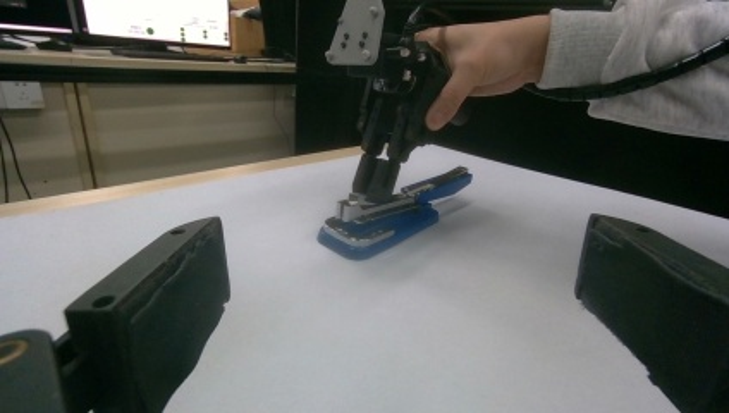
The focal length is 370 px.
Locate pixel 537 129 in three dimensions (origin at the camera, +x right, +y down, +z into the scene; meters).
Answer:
(0.353, -0.154, 0.751)

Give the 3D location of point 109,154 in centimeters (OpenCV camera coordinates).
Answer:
(-92.5, -18.9, 134.7)

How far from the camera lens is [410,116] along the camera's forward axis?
0.308 metres

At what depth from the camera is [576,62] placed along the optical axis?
12.09 inches

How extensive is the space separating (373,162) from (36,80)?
1342 millimetres

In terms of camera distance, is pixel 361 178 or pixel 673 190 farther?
pixel 673 190

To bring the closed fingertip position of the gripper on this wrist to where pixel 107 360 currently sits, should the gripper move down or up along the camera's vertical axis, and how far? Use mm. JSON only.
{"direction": "down", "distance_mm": 17}

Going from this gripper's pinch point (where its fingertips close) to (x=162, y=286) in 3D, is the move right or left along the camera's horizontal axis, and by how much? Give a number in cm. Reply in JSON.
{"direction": "left", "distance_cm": 4.6}

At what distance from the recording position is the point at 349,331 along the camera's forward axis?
229 mm

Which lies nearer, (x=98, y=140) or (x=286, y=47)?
(x=98, y=140)

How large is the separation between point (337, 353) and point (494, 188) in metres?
0.391

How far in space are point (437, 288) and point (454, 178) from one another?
18.5 cm

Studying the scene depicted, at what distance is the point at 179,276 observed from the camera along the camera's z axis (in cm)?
7.0

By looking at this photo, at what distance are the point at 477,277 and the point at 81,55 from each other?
1.506 metres

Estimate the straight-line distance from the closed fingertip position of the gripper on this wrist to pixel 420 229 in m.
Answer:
0.261

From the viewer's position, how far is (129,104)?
1.346 meters

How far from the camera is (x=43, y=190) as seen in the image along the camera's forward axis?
1243mm

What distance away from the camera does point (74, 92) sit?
121.6 centimetres

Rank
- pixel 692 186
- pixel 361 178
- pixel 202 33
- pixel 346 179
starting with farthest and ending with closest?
1. pixel 202 33
2. pixel 692 186
3. pixel 346 179
4. pixel 361 178

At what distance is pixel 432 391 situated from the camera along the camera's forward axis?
0.628ft

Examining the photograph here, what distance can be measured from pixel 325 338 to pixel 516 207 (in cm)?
33.1

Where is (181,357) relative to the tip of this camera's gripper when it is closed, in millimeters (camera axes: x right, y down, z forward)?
(-45, 22, -42)

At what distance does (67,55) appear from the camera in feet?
3.919

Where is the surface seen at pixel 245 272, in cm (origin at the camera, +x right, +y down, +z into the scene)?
(-8.7, 5.0, 27.6)

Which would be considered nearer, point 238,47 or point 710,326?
point 710,326

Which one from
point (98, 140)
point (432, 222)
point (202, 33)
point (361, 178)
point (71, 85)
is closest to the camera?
point (361, 178)

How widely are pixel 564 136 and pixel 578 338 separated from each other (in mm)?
582
